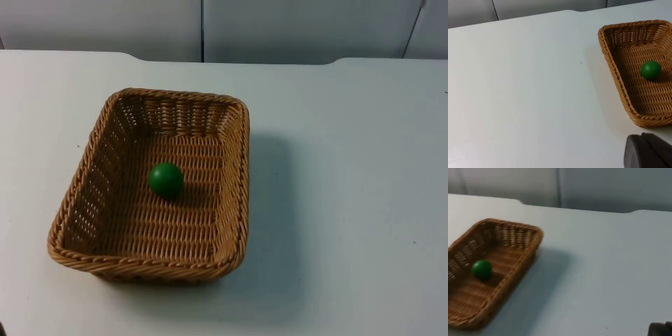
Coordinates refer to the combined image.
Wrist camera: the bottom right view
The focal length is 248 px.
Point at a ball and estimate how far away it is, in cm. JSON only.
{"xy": [482, 268], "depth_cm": 55.8}
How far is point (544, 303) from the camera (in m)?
0.528
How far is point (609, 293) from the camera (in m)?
0.536
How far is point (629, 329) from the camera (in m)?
0.468
